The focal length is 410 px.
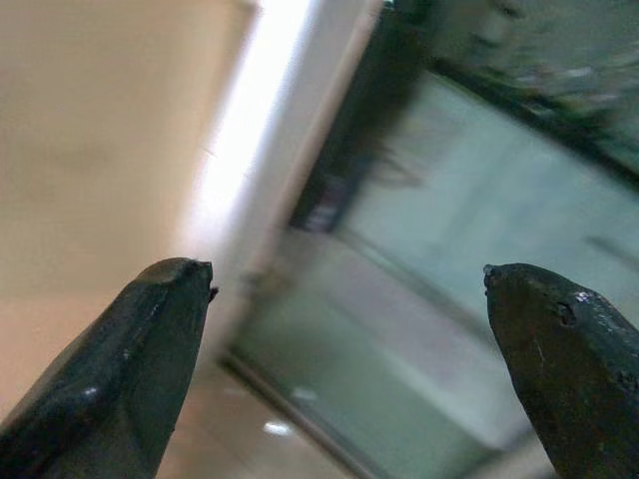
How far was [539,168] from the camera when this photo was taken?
0.896 m

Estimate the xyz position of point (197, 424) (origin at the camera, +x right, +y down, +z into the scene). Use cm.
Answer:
(-25.9, 40.3, 85.3)

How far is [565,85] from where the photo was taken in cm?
86.6

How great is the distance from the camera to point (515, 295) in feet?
0.281

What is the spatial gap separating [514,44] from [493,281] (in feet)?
3.160

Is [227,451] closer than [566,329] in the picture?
No

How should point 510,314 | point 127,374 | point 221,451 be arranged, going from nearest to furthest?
point 127,374
point 510,314
point 221,451

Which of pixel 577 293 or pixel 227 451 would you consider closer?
pixel 577 293

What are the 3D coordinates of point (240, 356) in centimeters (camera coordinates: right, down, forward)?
(-19.8, 30.5, 100.8)

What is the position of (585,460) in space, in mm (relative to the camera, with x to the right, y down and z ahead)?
(45, 38, 68)

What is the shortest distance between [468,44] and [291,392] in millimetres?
914

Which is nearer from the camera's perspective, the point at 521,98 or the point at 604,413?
the point at 604,413

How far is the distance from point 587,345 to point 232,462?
36.00 inches

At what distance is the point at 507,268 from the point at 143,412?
8.1cm

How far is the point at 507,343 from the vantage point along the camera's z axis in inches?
3.57

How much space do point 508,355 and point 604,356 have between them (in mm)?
28

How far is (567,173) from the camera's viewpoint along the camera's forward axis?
0.886 m

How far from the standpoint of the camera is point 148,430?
2.66 inches

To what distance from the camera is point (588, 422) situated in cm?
6.7

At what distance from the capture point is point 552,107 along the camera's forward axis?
87.4cm

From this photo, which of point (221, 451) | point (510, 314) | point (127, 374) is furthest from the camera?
point (221, 451)

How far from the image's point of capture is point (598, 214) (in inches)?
34.87
